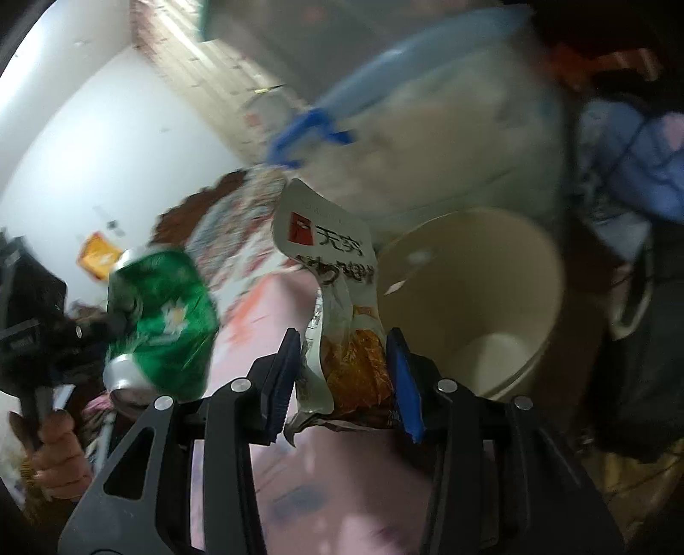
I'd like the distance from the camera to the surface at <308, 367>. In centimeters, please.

10.4 centimeters.

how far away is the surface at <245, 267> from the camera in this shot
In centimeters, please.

103.9 centimeters.

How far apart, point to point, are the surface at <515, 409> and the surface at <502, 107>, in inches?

9.4 inches.

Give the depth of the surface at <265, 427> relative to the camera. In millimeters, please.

64 millimeters.

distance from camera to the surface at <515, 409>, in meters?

0.062 meters.

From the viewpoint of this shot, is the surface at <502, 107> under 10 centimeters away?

No.

